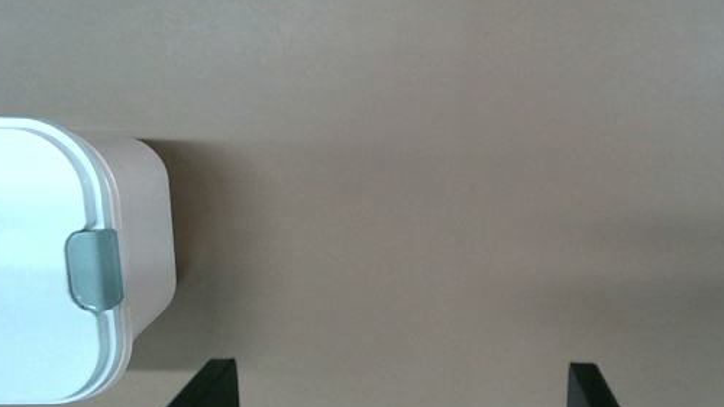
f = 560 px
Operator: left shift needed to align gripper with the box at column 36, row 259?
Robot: yep
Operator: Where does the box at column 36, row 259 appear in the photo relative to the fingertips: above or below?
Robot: above
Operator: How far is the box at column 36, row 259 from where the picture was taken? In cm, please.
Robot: 42.7 centimeters
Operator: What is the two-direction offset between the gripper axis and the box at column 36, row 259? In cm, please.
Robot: 30.2 centimeters to the left, 3.8 centimeters down
